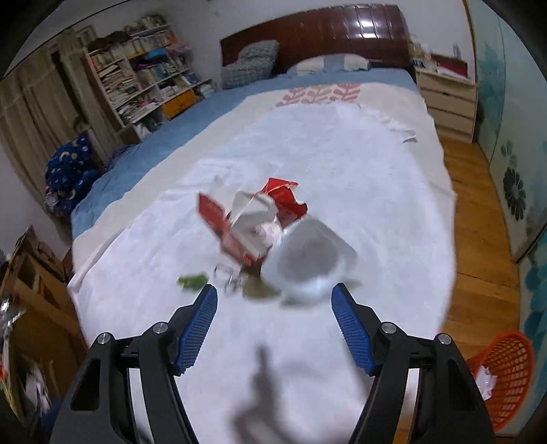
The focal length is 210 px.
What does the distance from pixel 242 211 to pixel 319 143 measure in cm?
33.5

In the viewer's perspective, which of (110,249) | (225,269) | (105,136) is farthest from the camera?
(105,136)

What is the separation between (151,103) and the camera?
1.635 metres

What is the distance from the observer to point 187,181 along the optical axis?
1.632 ft

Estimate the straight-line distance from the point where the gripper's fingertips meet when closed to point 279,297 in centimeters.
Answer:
7.7

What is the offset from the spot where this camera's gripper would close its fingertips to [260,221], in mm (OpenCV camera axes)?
(-13, -48, 58)

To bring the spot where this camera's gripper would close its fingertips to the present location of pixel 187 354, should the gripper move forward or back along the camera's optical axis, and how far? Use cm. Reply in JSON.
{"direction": "back", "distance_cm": 6.0}

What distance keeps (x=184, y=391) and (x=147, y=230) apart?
35.4cm

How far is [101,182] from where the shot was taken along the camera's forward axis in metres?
1.027

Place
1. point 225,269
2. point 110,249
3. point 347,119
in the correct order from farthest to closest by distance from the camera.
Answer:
point 347,119, point 110,249, point 225,269

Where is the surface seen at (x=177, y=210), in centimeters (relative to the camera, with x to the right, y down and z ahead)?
(-20.3, -5.0, 41.4)

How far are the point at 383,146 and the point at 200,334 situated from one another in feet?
1.284

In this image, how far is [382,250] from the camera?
21.4 centimetres

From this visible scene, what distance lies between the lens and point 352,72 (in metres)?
0.989

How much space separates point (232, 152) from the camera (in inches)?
21.15

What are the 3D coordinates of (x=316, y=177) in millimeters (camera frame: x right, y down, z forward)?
(72, -96, 341)

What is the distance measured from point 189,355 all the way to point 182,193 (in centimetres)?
46.0

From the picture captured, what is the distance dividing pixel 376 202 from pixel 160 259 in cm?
34.9

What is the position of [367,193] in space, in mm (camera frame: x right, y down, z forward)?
(130, -57, 270)

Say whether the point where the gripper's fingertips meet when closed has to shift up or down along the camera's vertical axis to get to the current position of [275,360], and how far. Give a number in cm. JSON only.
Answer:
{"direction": "down", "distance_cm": 7.3}

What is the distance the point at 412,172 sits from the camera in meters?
0.266

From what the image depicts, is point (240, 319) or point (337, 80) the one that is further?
point (337, 80)

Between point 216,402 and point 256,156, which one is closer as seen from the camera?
point 216,402

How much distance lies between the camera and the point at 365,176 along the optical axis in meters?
0.295

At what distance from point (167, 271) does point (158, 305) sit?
0.218ft

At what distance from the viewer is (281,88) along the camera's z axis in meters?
1.023

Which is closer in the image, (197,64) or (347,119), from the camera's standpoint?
(347,119)
